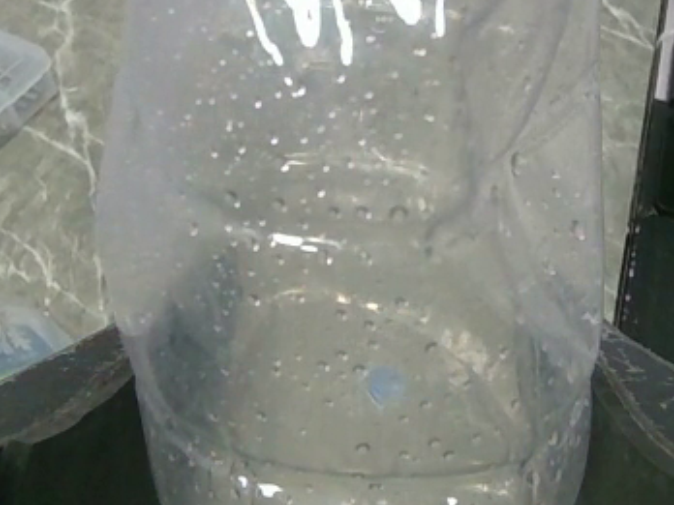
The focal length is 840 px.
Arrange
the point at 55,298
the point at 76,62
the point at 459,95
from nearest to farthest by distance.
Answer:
the point at 459,95
the point at 55,298
the point at 76,62

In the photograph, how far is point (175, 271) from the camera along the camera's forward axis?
0.092 m

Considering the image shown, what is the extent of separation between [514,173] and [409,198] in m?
0.013

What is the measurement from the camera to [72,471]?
8.2 centimetres

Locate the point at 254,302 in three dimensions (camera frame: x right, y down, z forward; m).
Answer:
(-0.008, 0.005, 0.088)

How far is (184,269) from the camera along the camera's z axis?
0.300ft

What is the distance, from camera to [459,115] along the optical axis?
85 mm

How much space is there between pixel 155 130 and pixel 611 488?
2.42 inches

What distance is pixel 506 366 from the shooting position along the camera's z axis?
0.299 ft

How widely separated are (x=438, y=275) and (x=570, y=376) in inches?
0.90

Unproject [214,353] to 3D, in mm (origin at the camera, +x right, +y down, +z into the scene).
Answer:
(-13, 10, 91)

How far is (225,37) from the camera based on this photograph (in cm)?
8.5

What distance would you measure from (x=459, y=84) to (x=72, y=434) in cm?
5.1

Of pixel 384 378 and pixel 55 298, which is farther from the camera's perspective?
pixel 55 298

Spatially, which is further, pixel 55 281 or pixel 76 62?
pixel 76 62

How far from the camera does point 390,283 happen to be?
87mm

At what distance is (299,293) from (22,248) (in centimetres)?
55.7

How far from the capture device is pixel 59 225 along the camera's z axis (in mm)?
612

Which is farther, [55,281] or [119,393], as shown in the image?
[55,281]

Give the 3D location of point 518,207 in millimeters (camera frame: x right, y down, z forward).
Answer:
(20, -5, 90)

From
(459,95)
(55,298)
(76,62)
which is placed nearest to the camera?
(459,95)

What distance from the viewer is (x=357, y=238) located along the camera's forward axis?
0.086 meters

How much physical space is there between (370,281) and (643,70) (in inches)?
26.14
